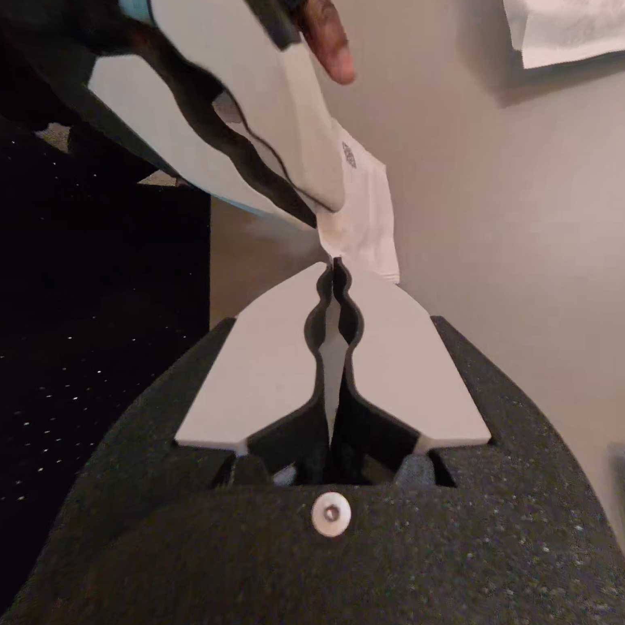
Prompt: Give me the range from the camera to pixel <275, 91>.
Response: Approximately 0.098 m.

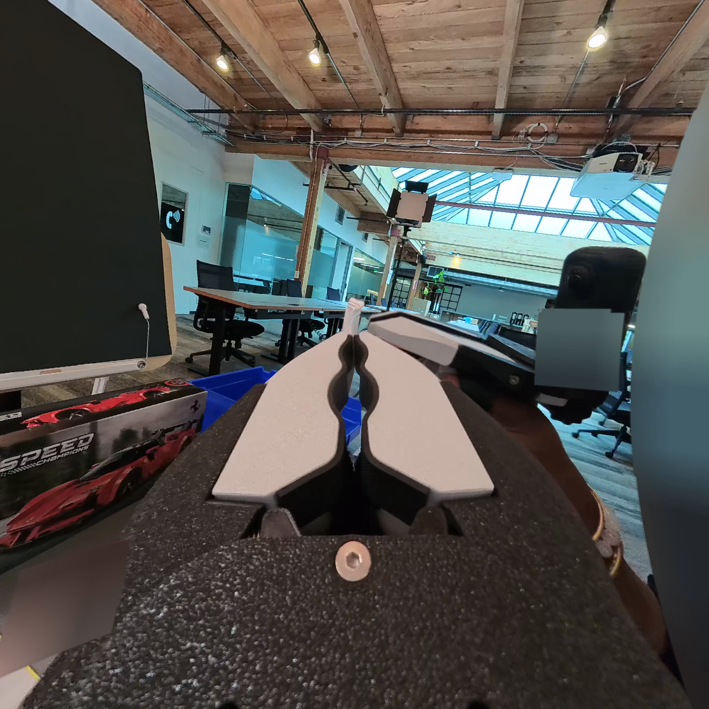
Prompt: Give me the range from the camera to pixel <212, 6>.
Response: Approximately 2.648 m.

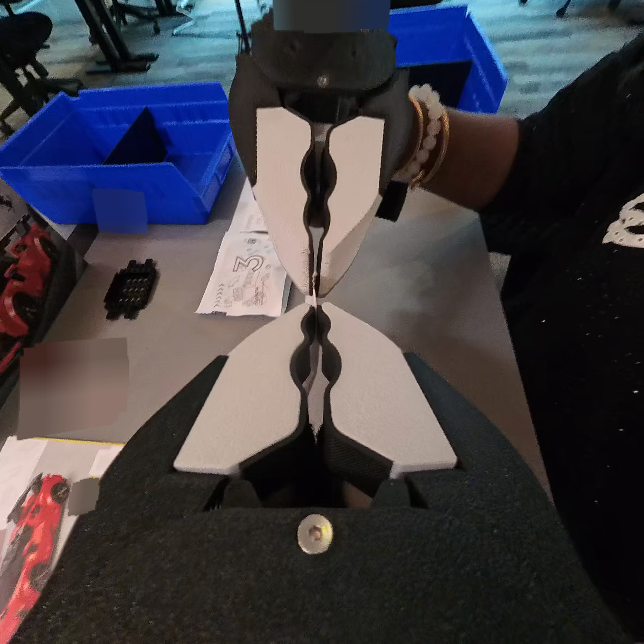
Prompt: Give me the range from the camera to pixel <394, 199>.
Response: Approximately 0.200 m.

